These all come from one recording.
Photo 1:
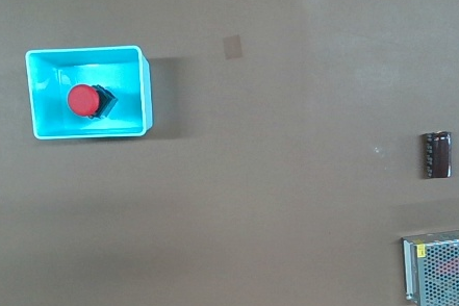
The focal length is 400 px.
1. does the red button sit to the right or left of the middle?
Left.
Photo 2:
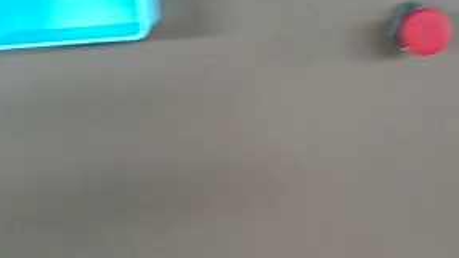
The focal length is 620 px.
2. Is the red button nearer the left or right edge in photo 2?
Right.
